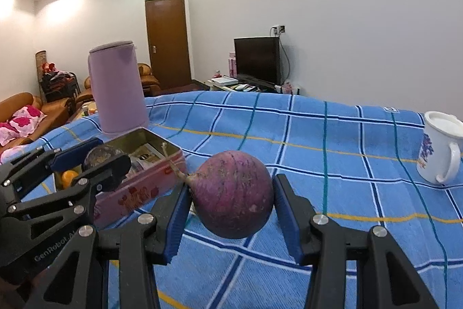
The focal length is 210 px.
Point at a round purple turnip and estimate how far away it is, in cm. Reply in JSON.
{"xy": [231, 187], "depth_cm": 9.6}
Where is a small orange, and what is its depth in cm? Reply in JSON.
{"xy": [65, 179], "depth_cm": 24.5}
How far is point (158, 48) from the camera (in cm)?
404.2
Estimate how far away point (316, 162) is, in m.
0.312
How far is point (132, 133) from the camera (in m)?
0.373
